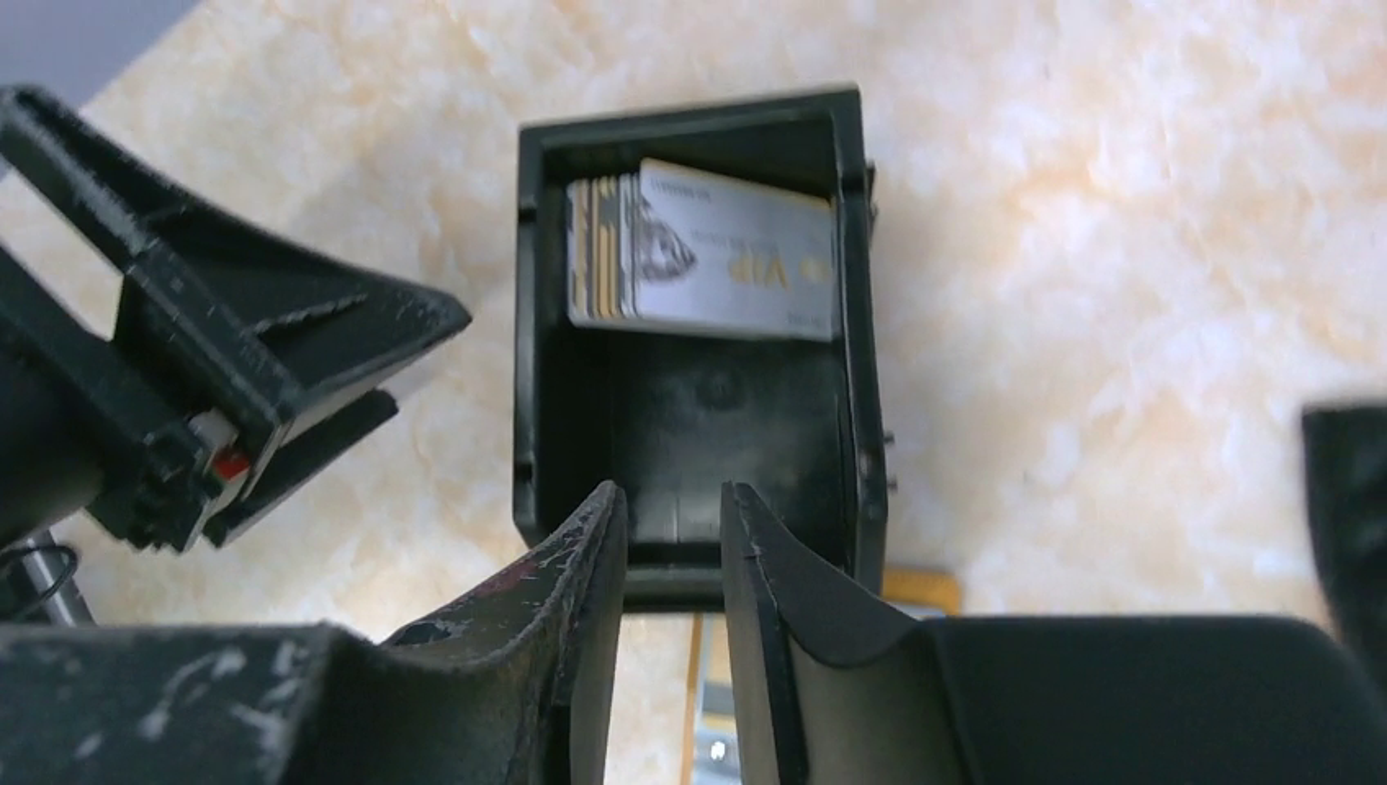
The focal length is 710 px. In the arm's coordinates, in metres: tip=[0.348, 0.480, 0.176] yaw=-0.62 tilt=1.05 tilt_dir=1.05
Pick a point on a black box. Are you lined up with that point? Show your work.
Black box: at (671, 416)
Spot straight below the gripper: (742, 507)
Gap right in the image ≈ -0.031 m
Gap up in the image ≈ 0.040 m
Image right, in the arm's axes = (cos(yaw), sin(yaw)) = (cos(-0.62), sin(-0.62)) = (0.814, -0.581)
Image up, in the arm's axes = (-sin(yaw), cos(yaw)) = (0.581, 0.814)
Move = gap right × image right + gap up × image up = -0.031 × (0.814, -0.581) + 0.040 × (0.581, 0.814) = (-0.002, 0.051) m
Goal = tip + move = (0.348, 0.480) + (-0.002, 0.051) = (0.346, 0.531) m
Distance to move = √((-0.002)² + 0.051²) = 0.051 m
Lined up (within 0.02 m)? 0.051 ≥ 0.02, so no
